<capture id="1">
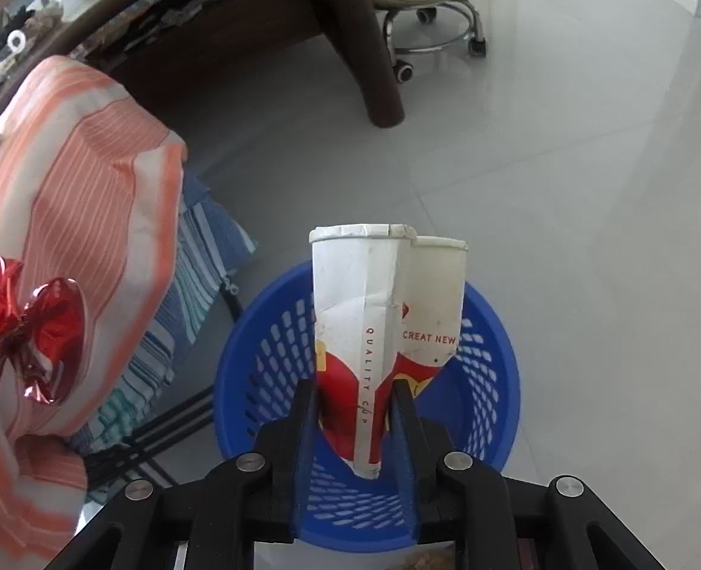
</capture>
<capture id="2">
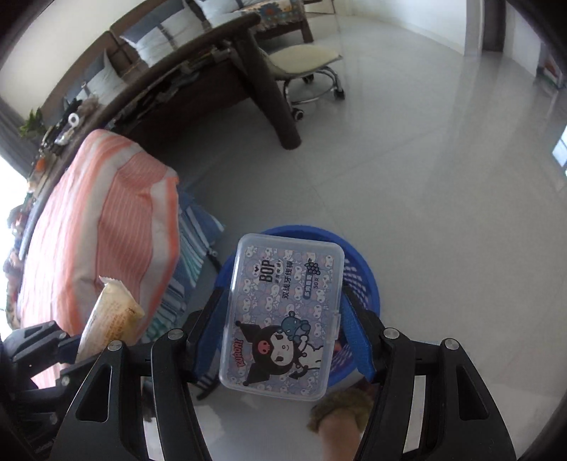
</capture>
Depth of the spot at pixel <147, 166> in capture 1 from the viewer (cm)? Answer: Roughly 26.0 cm.
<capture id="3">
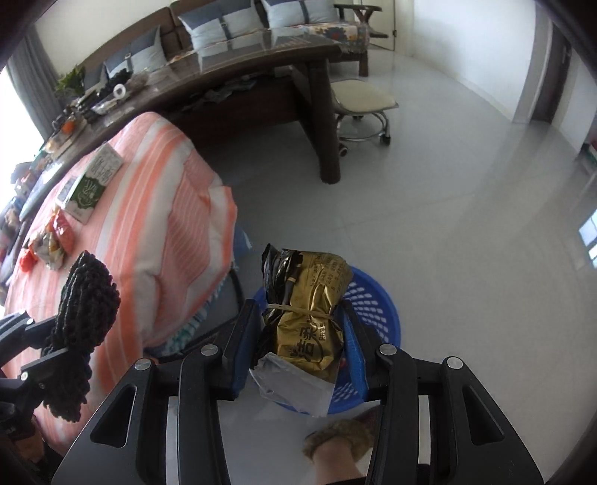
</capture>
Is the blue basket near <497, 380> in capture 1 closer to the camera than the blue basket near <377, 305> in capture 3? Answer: Yes.
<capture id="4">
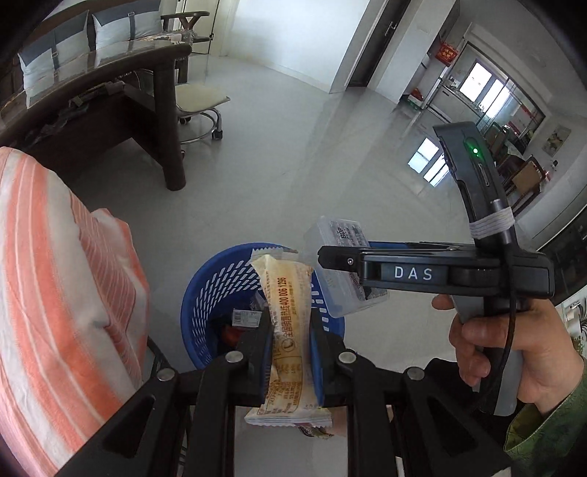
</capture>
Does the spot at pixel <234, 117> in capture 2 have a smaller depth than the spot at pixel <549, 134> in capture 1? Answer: No.
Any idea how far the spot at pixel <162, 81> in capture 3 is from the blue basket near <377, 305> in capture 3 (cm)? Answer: Roughly 81.2 cm.
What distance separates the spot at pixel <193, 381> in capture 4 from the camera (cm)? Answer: Roughly 6.6 cm.
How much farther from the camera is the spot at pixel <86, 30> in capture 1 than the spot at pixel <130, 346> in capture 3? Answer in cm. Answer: 16.7 cm.
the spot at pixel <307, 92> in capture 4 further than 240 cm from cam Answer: No.
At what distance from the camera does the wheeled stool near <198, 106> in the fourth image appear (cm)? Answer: Roughly 60.3 cm.
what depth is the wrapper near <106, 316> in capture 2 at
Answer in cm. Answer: Roughly 9.7 cm.
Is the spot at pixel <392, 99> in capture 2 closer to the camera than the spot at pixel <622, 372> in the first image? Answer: No.
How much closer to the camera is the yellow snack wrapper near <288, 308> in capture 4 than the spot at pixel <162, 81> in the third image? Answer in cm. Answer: 36.2 cm.
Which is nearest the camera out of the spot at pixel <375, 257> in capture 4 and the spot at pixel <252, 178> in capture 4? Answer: The spot at pixel <375, 257> in capture 4.
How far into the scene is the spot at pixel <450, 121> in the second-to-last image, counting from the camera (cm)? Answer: Roughly 93.7 cm.
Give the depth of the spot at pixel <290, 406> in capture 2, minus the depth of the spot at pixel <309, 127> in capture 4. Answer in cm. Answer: -69.1 cm.
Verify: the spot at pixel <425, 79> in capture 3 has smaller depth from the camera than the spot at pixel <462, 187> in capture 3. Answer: No.
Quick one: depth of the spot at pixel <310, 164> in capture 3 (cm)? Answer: Roughly 83.3 cm.
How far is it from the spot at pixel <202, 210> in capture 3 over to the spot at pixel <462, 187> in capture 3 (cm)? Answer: Roughly 90.5 cm.
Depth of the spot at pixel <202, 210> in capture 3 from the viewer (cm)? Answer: Roughly 27.2 cm.
